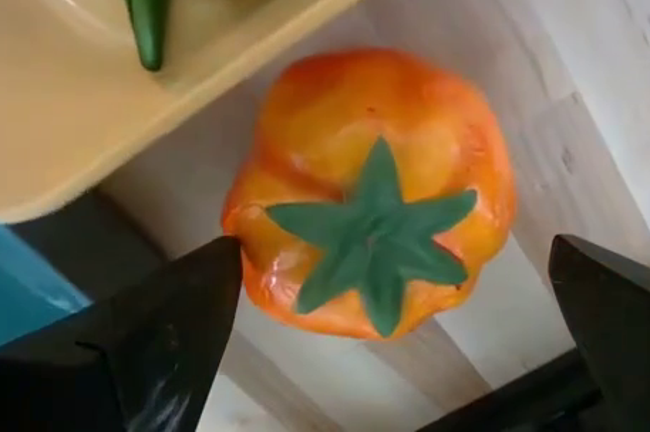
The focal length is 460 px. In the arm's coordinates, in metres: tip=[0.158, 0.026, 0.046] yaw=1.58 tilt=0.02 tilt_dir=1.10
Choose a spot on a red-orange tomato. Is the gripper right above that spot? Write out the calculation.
Red-orange tomato: at (356, 97)
Where the gripper would land: (399, 257)
Error right in the picture ≈ -0.010 m
Error up in the picture ≈ 0.036 m
Picture right, in the arm's axes = (cos(yaw), sin(yaw)) = (cos(1.58), sin(1.58)) = (-0.009, 1.000)
Picture up, in the arm's axes = (-sin(yaw), cos(yaw)) = (-1.000, -0.009)
Move = error right × picture right + error up × picture up = -0.010 × (-0.009, 1.000) + 0.036 × (-1.000, -0.009) = (-0.036, -0.010) m
Goal = tip + move = (0.158, 0.026) + (-0.036, -0.010) = (0.122, 0.016) m
Length of the move = √((-0.036)² + (-0.010)²) = 0.037 m
Lined up (within 0.02 m)? 0.037 ≥ 0.02, so no
